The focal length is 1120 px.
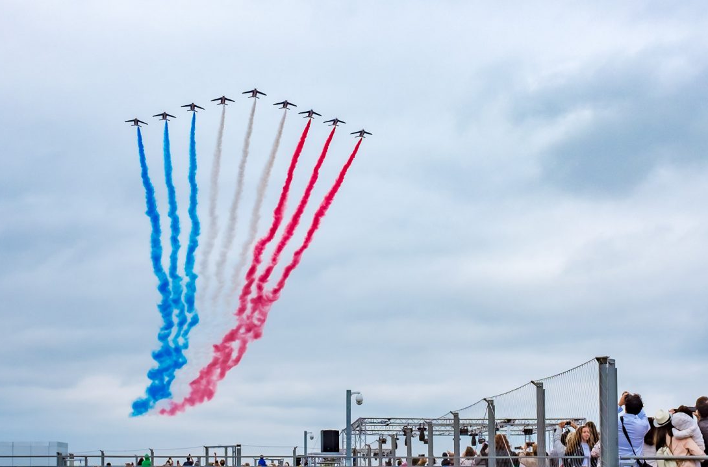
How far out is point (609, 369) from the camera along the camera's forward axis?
537 inches

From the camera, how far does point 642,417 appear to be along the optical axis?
1460 centimetres

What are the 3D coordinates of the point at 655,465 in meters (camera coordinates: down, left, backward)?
(2.92, -3.79, -13.97)

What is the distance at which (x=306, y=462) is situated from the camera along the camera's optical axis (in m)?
25.2

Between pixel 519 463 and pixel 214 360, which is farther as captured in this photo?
pixel 214 360

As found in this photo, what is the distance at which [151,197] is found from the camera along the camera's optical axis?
128 feet

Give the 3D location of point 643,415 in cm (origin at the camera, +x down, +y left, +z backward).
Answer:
(240, -381, -1464)

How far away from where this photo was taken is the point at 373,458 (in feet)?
87.6

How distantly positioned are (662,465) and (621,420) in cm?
111

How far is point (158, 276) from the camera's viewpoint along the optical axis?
135 feet

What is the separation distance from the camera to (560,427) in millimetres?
17090

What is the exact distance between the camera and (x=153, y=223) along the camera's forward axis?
39473 mm

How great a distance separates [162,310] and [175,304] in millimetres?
611

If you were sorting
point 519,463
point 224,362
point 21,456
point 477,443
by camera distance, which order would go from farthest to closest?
point 224,362 > point 477,443 > point 519,463 > point 21,456

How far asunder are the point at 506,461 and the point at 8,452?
725 inches

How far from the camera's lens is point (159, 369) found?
44227 millimetres

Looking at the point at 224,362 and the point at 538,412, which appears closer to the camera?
the point at 538,412

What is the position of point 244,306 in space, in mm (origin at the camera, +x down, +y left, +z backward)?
(2726, 4096, -41840)

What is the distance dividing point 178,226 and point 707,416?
27.1m

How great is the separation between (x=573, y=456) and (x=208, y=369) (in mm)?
30599

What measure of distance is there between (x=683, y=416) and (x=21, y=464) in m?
20.7

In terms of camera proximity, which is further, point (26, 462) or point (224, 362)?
point (224, 362)

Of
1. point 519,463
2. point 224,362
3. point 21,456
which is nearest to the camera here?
point 21,456
